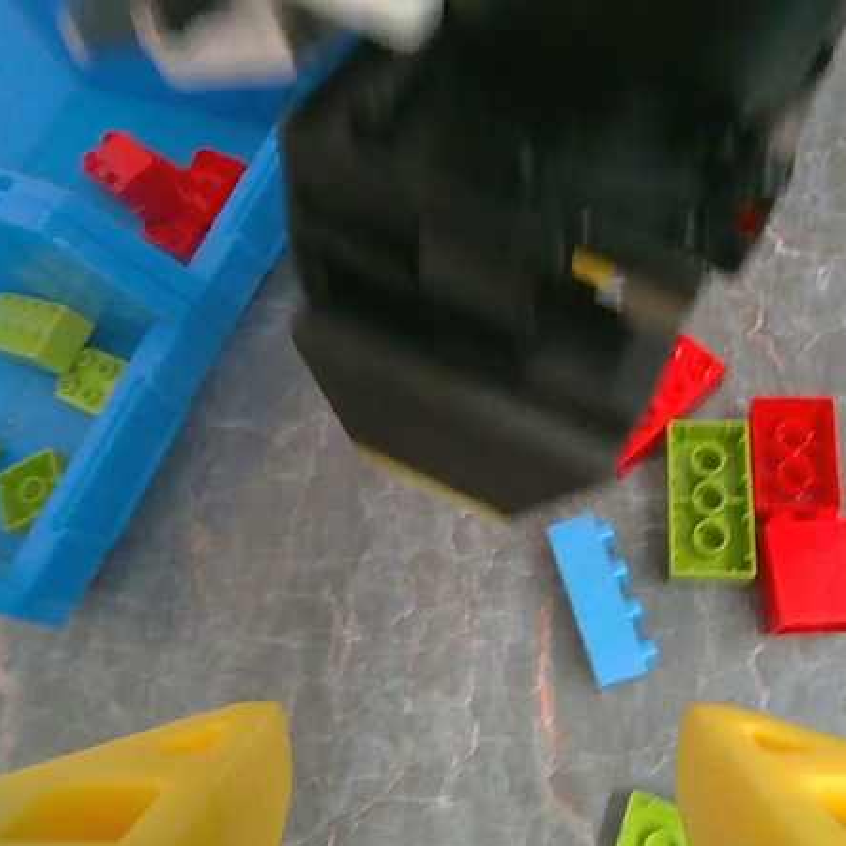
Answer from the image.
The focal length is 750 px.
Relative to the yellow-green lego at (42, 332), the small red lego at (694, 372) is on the right in the image.
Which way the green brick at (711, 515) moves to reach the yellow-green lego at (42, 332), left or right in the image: left.
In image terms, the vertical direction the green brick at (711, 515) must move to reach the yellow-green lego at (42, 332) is up.
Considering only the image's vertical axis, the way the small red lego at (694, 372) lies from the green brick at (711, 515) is up.
